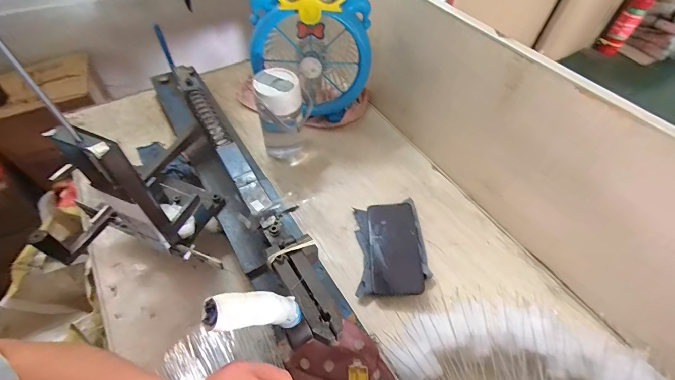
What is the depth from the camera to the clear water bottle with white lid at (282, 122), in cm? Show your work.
Opposite edges: (272, 67), (295, 164)
True size across the view ~ 18.4 cm
Apparent size = sqrt((295 - 272)**2 + (164 - 67)**2) = 100 px
Focal length ~ 330 px
Depth = focal length * true size / apparent size = 330 * 18.4 / 100 = 60.7 cm
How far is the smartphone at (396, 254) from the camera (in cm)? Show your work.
Opposite edges: (393, 203), (400, 295)
True size across the view ~ 14.9 cm
Apparent size = sqrt((400 - 393)**2 + (295 - 203)**2) = 92 px
Depth = focal length * true size / apparent size = 330 * 14.9 / 92 = 53.4 cm
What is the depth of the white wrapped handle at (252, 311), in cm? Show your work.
Opposite edges: (202, 313), (300, 308)
True size across the view ~ 8.0 cm
Apparent size = sqrt((300 - 202)**2 + (313 - 308)**2) = 98 px
Depth = focal length * true size / apparent size = 330 * 8.0 / 98 = 26.9 cm
